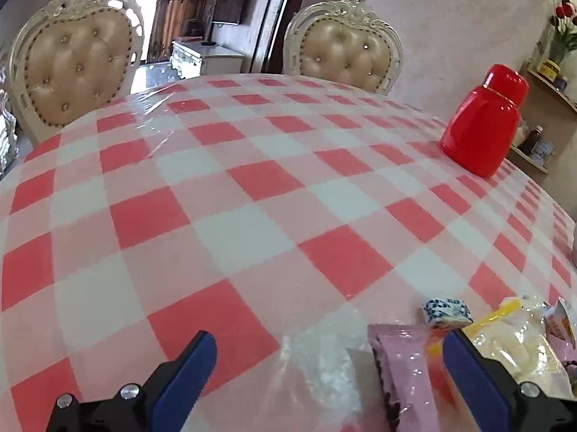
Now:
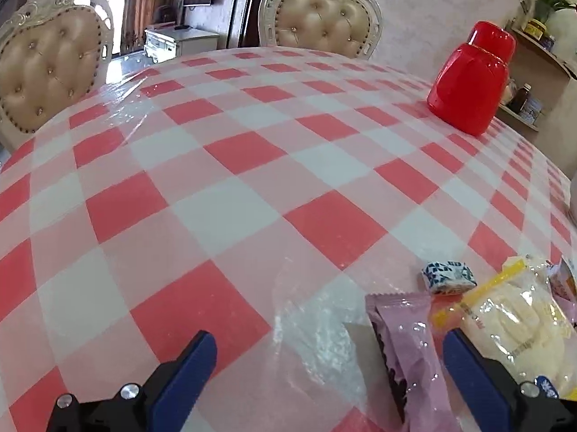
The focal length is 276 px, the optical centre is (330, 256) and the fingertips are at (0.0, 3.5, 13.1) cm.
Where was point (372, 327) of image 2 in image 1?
[372, 353]
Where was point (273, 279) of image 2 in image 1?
[284, 302]
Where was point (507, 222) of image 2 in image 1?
[508, 264]
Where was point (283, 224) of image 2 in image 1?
[296, 253]
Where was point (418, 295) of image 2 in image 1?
[417, 328]
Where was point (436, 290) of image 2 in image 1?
[434, 325]
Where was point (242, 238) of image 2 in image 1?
[258, 262]
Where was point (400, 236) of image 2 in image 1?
[404, 272]
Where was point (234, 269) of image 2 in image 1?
[248, 290]
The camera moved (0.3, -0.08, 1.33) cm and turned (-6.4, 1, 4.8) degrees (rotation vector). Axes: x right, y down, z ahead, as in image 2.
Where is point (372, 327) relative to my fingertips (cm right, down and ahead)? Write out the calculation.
Match in image 1: (372, 353)
Lens distortion: too large to triangulate
Depth ≈ 13.6 cm
Right of the camera = (x - centre x) * depth / focal length = (372 - 330) * 13.6 / 276 = 2.1 cm
Down from the camera = (y - centre y) * depth / focal length = (327 - 256) * 13.6 / 276 = 3.5 cm
From the fingertips = (right, down, depth) - fingertips = (2.1, 3.5, 13.6) - (0.0, 3.5, 13.1) = (2.1, 0.0, 0.5) cm
If I closed now, would that point be between the fingertips? maybe
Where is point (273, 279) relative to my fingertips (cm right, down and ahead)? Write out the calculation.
Match in image 1: (284, 302)
Lens distortion: small
Corrected for the turn = (284, 302) rotated by (6.4, -1, -4.8) degrees = (282, 275)
Parallax in x = 282 - 273 = 9 px, too small to triangulate
Depth ≈ 15.2 cm
Right of the camera = (x - centre x) * depth / focal length = (273 - 330) * 15.2 / 276 = -3.1 cm
Down from the camera = (y - centre y) * depth / focal length = (279 - 256) * 15.2 / 276 = 1.3 cm
From the fingertips = (right, down, depth) - fingertips = (-3.1, 1.3, 15.2) - (0.0, 3.5, 13.1) = (-3.1, -2.2, 2.1) cm
If I closed now, would that point be between the fingertips? no
